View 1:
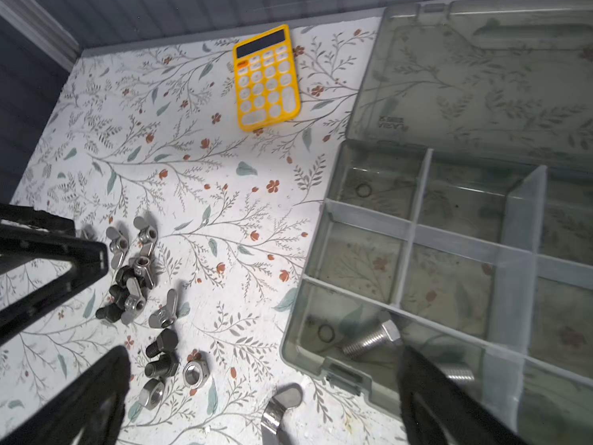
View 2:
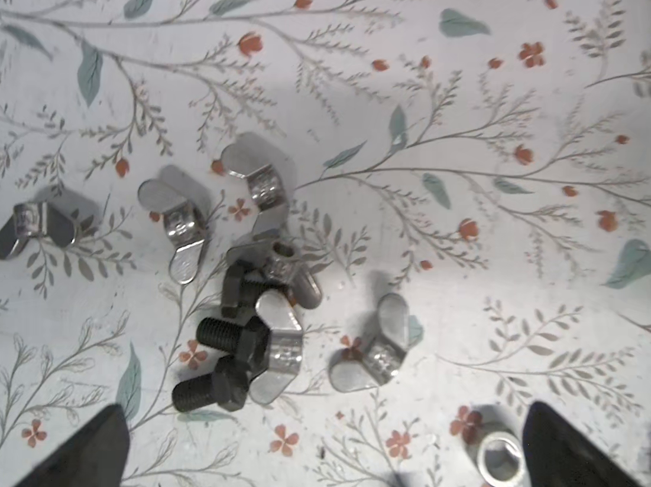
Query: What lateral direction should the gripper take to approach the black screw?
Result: left
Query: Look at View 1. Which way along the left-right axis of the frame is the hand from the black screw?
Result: right
